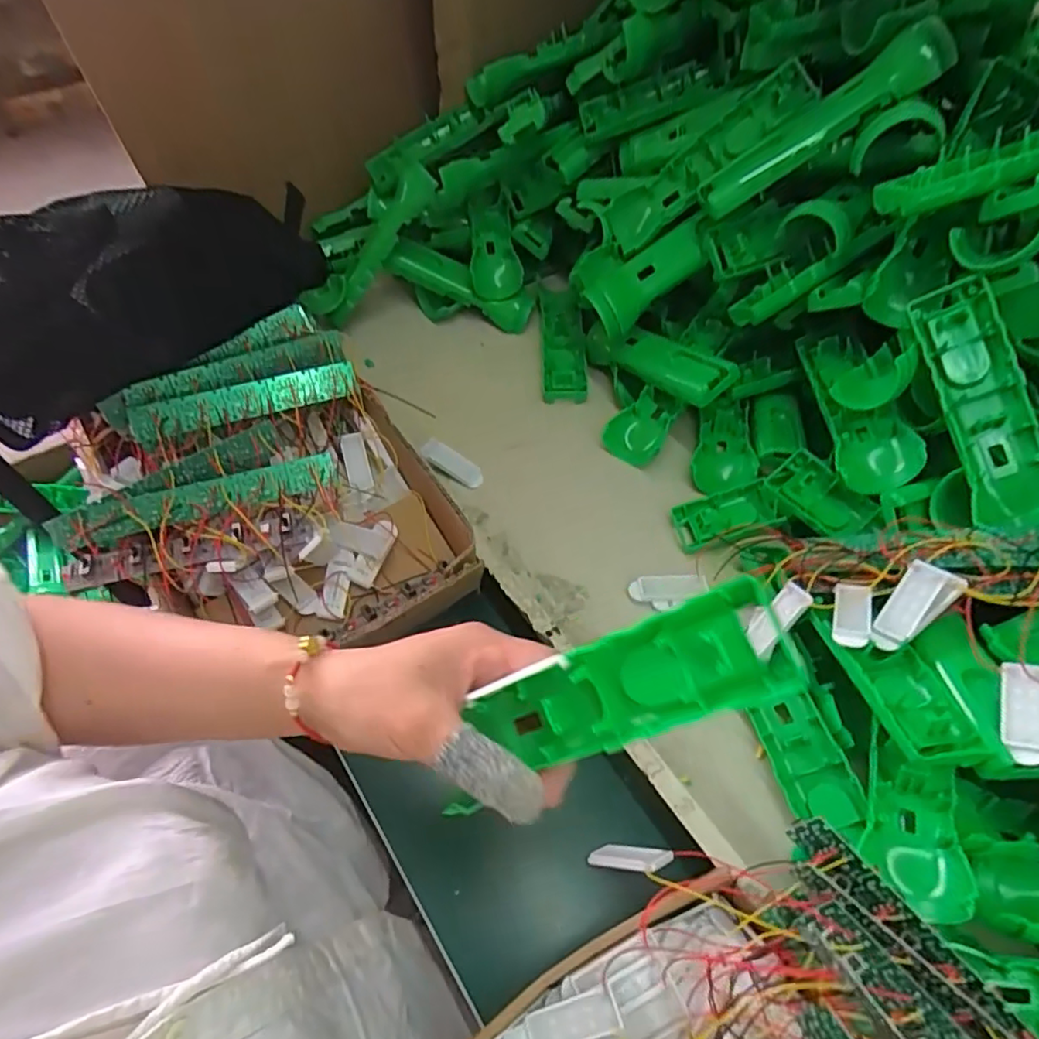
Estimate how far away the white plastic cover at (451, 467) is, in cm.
52.7
